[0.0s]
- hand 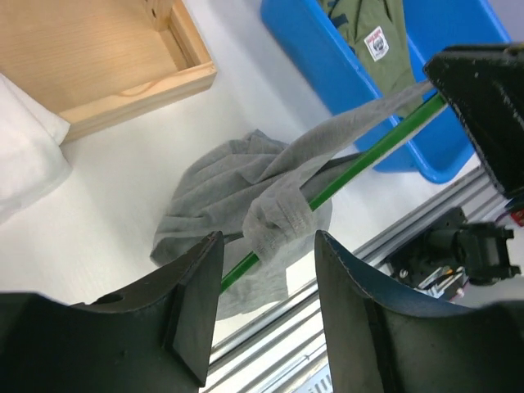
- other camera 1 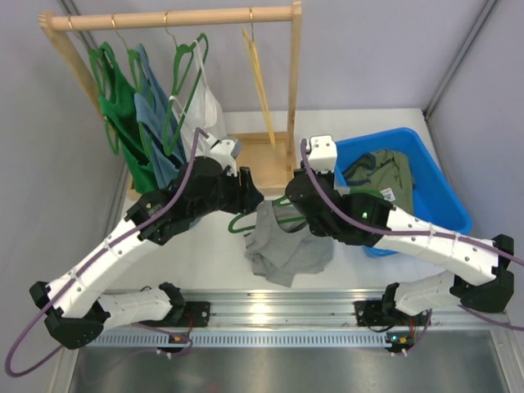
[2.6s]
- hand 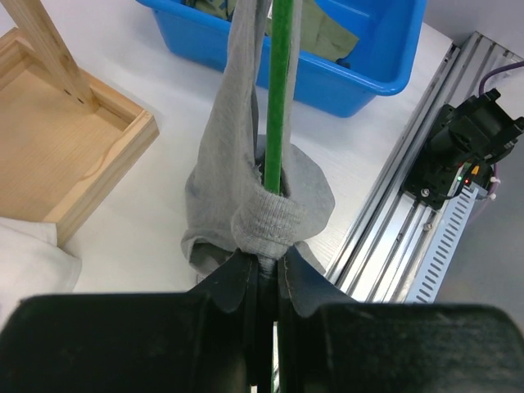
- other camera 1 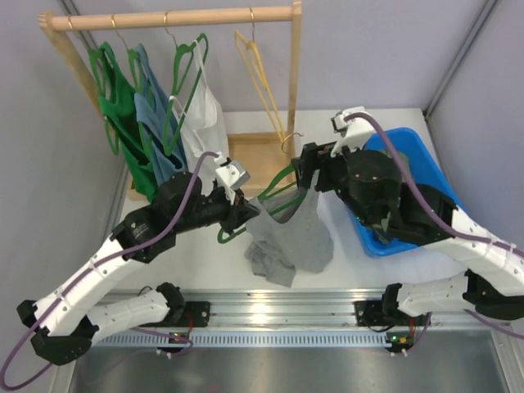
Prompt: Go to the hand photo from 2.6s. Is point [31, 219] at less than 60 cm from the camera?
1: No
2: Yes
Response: 2

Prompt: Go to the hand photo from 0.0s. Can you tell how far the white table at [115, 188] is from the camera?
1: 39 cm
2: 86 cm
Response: 1

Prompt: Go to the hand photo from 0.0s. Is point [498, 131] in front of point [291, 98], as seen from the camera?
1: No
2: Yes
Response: 2

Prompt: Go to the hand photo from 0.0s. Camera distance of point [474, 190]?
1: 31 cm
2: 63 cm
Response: 2

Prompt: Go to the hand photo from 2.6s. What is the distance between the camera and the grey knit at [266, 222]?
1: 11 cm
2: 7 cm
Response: 1

